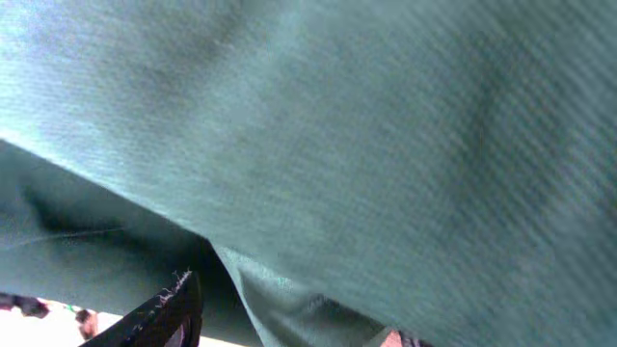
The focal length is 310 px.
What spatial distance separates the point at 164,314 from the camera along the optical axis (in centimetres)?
6.9

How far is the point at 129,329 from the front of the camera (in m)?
0.06

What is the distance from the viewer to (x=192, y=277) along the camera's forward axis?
0.09 metres
